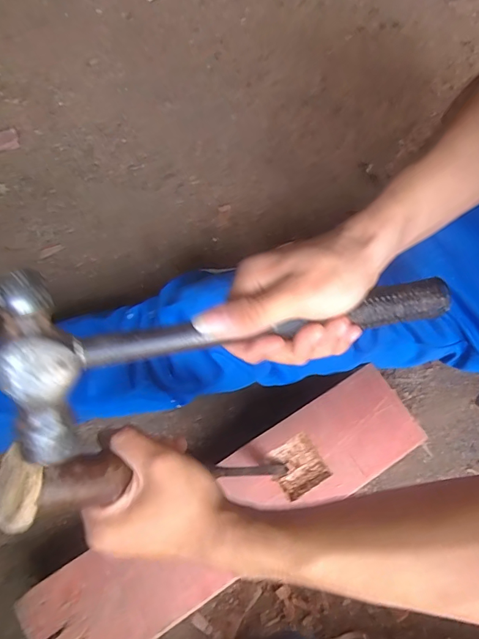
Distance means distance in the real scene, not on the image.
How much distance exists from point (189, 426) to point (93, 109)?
0.583 metres

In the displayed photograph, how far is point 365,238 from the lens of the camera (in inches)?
10.54

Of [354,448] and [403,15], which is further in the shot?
[403,15]

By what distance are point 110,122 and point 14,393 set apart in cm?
66.6

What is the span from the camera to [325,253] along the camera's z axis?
10.00 inches

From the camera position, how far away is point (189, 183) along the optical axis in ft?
2.216

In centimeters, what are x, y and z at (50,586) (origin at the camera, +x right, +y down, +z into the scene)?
(-17.6, 24.9, 39.5)

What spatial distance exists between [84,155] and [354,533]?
685 millimetres

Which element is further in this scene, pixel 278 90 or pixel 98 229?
pixel 278 90

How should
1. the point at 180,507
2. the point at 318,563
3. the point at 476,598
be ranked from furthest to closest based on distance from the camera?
the point at 180,507 → the point at 318,563 → the point at 476,598

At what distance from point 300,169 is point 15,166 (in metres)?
0.448

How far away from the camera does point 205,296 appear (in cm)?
41.6

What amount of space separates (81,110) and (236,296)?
65.7 cm

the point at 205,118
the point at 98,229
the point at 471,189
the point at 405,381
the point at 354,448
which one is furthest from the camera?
the point at 205,118

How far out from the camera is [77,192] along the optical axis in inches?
26.55

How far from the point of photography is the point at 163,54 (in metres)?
0.828

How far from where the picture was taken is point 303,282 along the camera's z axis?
244mm

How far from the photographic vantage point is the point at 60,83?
0.774 m

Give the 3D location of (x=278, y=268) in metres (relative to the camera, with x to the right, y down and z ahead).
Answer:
(0.023, -0.030, 0.254)

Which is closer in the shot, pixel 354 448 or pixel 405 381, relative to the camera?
pixel 354 448

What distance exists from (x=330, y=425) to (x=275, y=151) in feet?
1.523

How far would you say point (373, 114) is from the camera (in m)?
0.690

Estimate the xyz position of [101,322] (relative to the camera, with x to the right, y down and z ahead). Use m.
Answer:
(-0.145, 0.004, 0.457)
